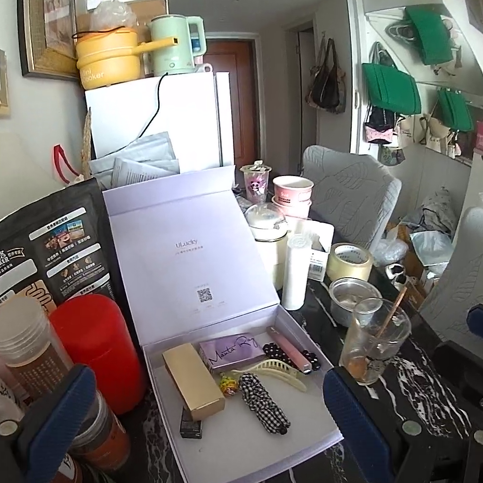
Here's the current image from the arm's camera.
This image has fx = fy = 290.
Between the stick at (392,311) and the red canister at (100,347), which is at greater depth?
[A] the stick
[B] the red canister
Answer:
A
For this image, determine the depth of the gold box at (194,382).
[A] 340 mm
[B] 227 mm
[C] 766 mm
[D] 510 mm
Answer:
A
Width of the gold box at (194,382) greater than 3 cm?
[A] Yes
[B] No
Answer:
A
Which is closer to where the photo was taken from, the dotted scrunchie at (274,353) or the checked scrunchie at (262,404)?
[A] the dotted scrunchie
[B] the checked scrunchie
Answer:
B
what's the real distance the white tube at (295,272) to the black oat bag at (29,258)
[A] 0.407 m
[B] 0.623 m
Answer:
A
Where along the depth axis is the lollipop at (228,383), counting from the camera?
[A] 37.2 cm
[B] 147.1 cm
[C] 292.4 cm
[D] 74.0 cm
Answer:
A
